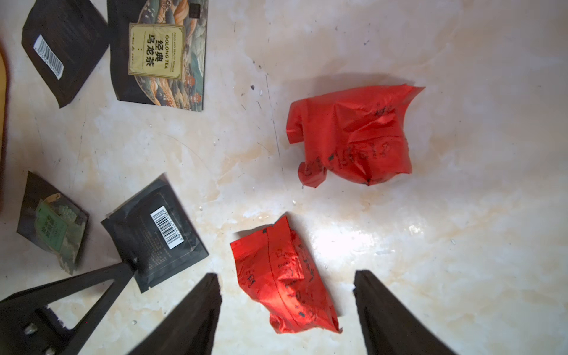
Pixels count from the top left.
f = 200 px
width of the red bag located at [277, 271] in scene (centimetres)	5
